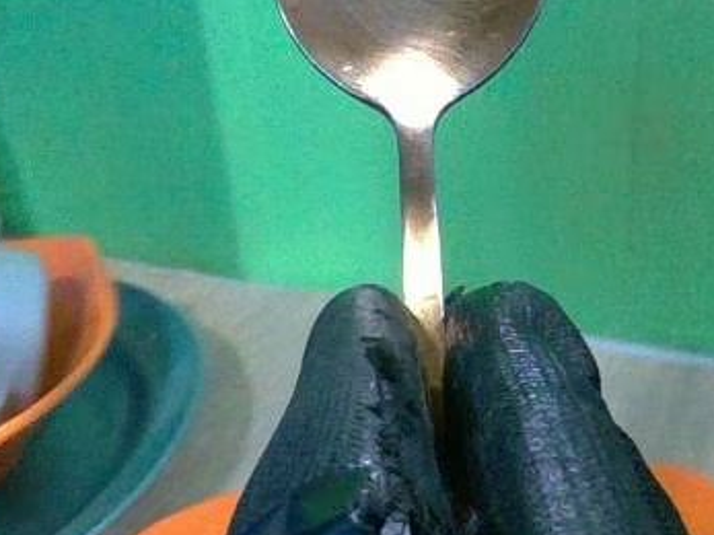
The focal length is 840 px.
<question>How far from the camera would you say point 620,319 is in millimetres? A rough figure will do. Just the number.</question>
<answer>358</answer>
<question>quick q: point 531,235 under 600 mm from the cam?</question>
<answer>yes</answer>
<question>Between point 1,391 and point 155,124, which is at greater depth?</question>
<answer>point 155,124</answer>
